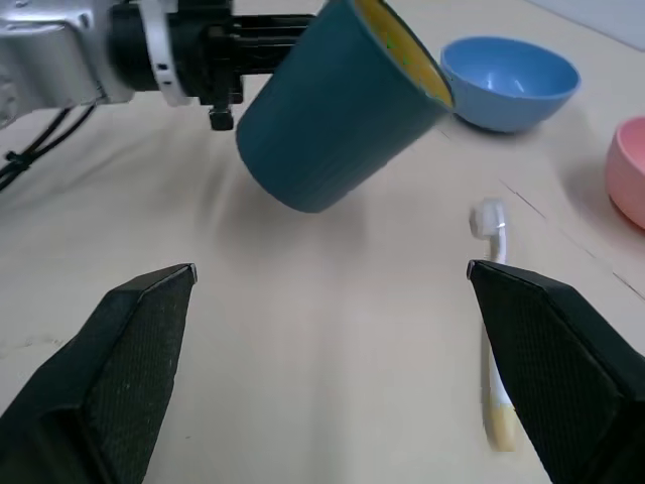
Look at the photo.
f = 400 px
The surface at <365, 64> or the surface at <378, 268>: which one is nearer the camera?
The surface at <365, 64>
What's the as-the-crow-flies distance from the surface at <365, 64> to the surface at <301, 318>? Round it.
16 cm
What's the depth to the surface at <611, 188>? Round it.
31 cm
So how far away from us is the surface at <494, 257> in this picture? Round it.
29 cm
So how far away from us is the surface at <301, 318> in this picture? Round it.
26 cm
